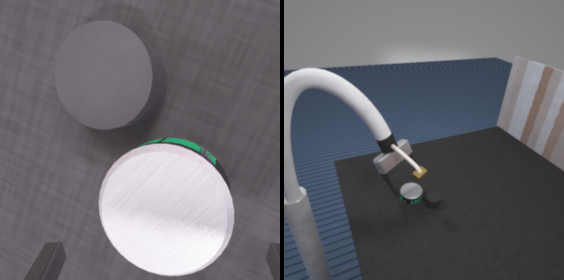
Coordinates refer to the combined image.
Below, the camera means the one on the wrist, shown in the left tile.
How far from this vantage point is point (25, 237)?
0.221 meters

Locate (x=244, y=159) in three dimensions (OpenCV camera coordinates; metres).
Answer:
(0.072, 0.014, 0.151)

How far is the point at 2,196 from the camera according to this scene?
222 mm

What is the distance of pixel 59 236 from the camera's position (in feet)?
0.686

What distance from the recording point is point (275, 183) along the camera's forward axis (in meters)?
0.146

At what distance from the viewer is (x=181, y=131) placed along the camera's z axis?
16.2 centimetres

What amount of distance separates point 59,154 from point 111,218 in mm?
76

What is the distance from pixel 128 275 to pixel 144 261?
60mm

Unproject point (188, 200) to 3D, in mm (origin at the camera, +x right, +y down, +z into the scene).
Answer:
(29, 35, 131)

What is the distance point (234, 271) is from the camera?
0.164m

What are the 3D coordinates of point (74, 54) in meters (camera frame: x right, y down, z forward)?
(-0.036, -0.048, 0.138)

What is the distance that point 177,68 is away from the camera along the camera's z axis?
0.516 ft

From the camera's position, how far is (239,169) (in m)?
0.153

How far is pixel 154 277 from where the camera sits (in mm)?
186
